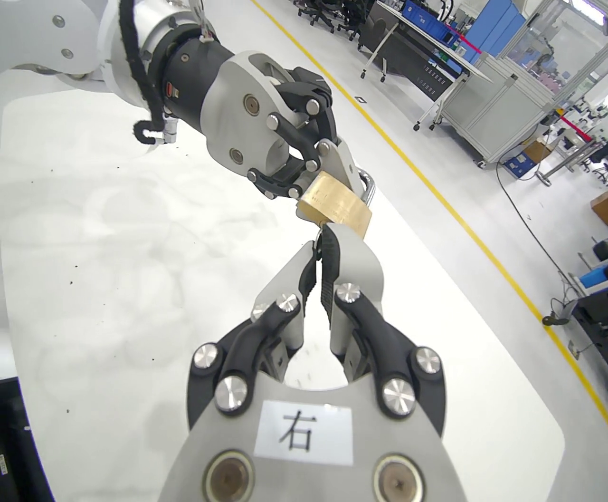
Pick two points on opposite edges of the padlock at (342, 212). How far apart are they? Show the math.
Physical size ≈ 4.6 cm
Edge pixels: (306, 190), (367, 227)
Size in pixels = √((367 − 306)² + (227 − 190)²) = 71 px
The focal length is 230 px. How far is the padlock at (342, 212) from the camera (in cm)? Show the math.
Depth = focal length × physical size ÷ size in pixels = 230 × 4.6 ÷ 71 = 14.9 cm
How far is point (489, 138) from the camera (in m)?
2.560
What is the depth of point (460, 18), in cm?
464.2
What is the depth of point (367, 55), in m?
3.535
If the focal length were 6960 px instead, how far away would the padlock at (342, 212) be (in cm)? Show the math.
Depth = focal length × physical size ÷ size in pixels = 6960 × 4.6 ÷ 71 = 450.9 cm
